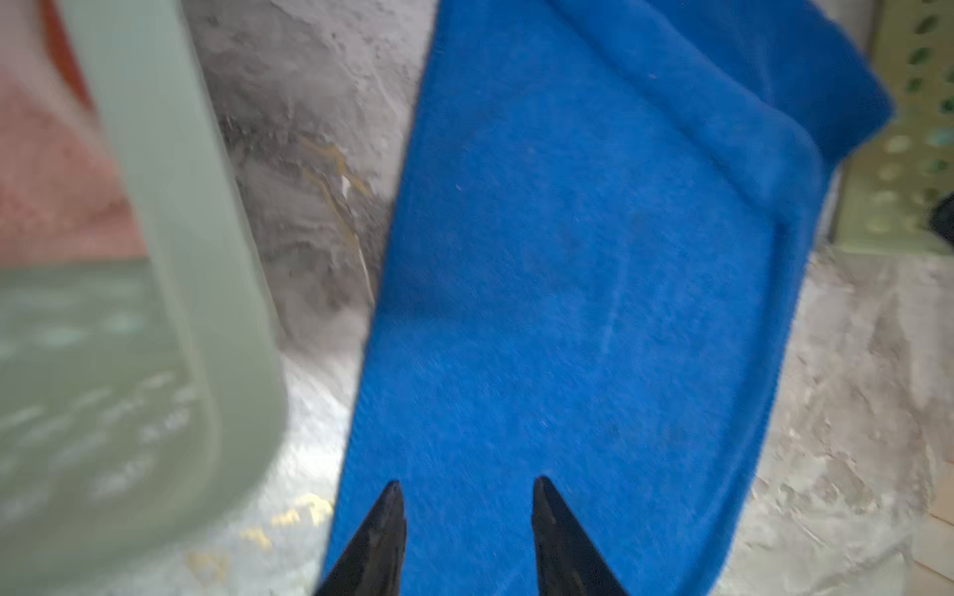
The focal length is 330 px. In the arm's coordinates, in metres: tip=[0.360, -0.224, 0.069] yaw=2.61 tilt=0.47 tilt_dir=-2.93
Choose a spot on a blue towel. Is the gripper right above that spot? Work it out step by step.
Blue towel: pixel (631, 137)
Spot straight below the gripper: (419, 410)
Error right in the picture ≈ 0.104 m
Error up in the picture ≈ 0.113 m
Picture right, in the arm's axes = (cos(yaw), sin(yaw)) = (cos(2.61), sin(2.61)) = (-0.862, 0.507)
Picture up, in the arm's axes = (-sin(yaw), cos(yaw)) = (-0.507, -0.862)
Move = error right · picture right + error up · picture up = 0.104 · (-0.862, 0.507) + 0.113 · (-0.507, -0.862) = (-0.147, -0.045) m
Goal = tip + move = (0.360, -0.224) + (-0.147, -0.045) = (0.213, -0.269) m
Distance to move = √((-0.147)² + (-0.045)²) = 0.154 m
Lined up (within 0.02 m)? 0.154 ≥ 0.02, so no
